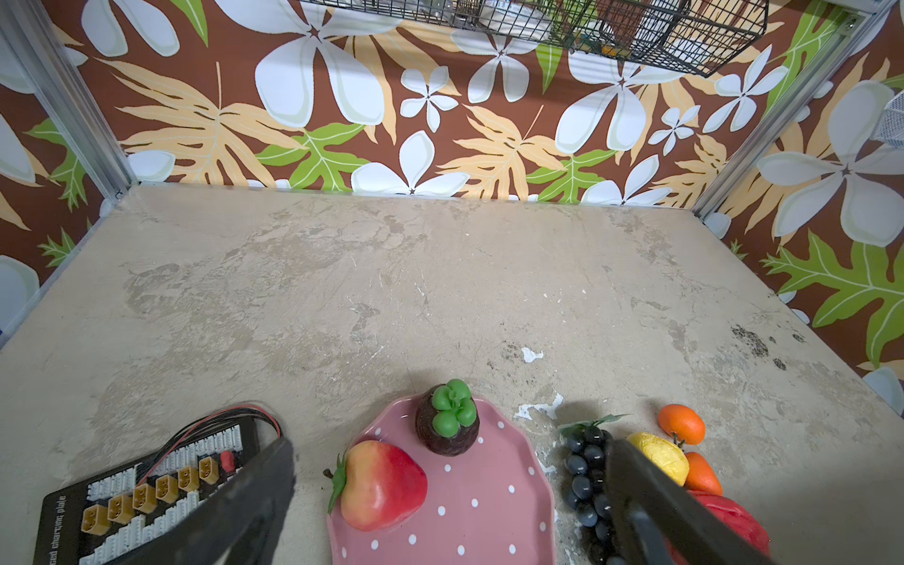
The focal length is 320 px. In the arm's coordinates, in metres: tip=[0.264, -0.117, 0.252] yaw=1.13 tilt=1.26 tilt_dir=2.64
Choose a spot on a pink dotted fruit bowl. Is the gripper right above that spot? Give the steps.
Pink dotted fruit bowl: pixel (481, 519)
Spot straight below the gripper: (395, 562)
Gap right in the image ≈ 0.073 m
Gap up in the image ≈ 0.028 m
Image right, in the arm's axes = (cos(yaw), sin(yaw)) = (cos(1.13), sin(1.13)) = (0.427, 0.904)
Image up, in the arm's axes = (-sin(yaw), cos(yaw)) = (-0.904, 0.427)
Move = gap right * image right + gap up * image up = 0.073 * (0.427, 0.904) + 0.028 * (-0.904, 0.427) = (0.006, 0.078) m
New position = tip + move = (0.264, -0.117) + (0.006, 0.078) = (0.270, -0.039) m
Distance to move = sqrt(0.006^2 + 0.078^2) = 0.078 m
Lined up (within 0.02 m)? 0.078 >= 0.02, so no
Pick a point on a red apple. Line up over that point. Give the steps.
Red apple: pixel (378, 479)
Spot straight below the gripper: (395, 562)
Gap right in the image ≈ -0.022 m
Gap up in the image ≈ 0.040 m
Image right, in the arm's axes = (cos(yaw), sin(yaw)) = (cos(1.13), sin(1.13)) = (0.427, 0.904)
Image up, in the arm's axes = (-sin(yaw), cos(yaw)) = (-0.904, 0.427)
Move = gap right * image right + gap up * image up = -0.022 * (0.427, 0.904) + 0.040 * (-0.904, 0.427) = (-0.046, -0.003) m
New position = tip + move = (0.264, -0.117) + (-0.046, -0.003) = (0.218, -0.120) m
Distance to move = sqrt((-0.046)^2 + (-0.003)^2) = 0.046 m
Already lined up (within 0.02 m)? 0.046 >= 0.02, so no
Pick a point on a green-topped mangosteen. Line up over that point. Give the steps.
Green-topped mangosteen: pixel (447, 420)
Spot straight below the gripper: (395, 562)
Gap right in the image ≈ 0.031 m
Gap up in the image ≈ 0.083 m
Image right, in the arm's axes = (cos(yaw), sin(yaw)) = (cos(1.13), sin(1.13)) = (0.427, 0.904)
Image up, in the arm's axes = (-sin(yaw), cos(yaw)) = (-0.904, 0.427)
Move = gap right * image right + gap up * image up = 0.031 * (0.427, 0.904) + 0.083 * (-0.904, 0.427) = (-0.062, 0.063) m
New position = tip + move = (0.264, -0.117) + (-0.062, 0.063) = (0.202, -0.054) m
Distance to move = sqrt((-0.062)^2 + 0.063^2) = 0.088 m
Already lined up (within 0.02 m)? 0.088 >= 0.02, so no
